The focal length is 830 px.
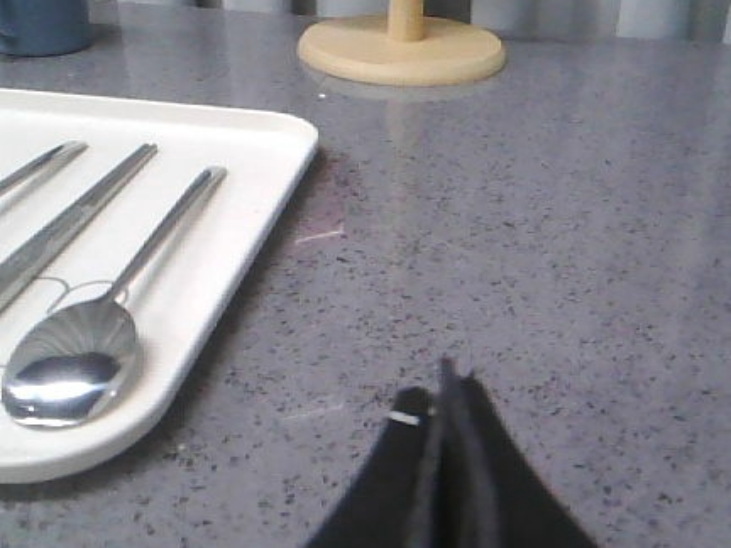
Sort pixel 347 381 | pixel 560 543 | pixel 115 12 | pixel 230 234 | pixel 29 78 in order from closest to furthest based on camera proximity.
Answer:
pixel 560 543
pixel 347 381
pixel 230 234
pixel 29 78
pixel 115 12

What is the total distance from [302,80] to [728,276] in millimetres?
312

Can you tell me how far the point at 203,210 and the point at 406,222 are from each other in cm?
8.9

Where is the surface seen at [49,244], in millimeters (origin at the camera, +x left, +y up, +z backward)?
(122, 12, -335)

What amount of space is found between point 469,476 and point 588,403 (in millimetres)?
181

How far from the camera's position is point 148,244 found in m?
0.326

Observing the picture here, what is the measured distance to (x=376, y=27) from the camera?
616 mm

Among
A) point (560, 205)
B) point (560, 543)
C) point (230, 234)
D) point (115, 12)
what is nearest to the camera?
point (560, 543)

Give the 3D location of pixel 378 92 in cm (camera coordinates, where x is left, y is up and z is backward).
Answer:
(-0.8, 11.6, -52.5)

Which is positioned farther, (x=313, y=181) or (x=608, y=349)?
(x=313, y=181)

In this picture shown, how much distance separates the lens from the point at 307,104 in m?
0.502

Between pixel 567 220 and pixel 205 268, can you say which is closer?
pixel 205 268

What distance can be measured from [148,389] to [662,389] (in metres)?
0.161

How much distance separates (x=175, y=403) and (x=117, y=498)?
3.9cm

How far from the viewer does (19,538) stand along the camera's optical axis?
216 mm

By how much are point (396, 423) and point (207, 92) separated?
0.447 metres

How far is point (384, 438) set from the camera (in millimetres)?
98

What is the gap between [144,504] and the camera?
0.740ft

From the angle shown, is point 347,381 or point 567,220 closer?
point 347,381

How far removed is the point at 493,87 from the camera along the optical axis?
54.1cm

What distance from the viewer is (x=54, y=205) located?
0.373 m

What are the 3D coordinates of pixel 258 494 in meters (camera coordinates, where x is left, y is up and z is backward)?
(0.028, -0.058, -0.228)

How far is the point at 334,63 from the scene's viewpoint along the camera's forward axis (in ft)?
1.801
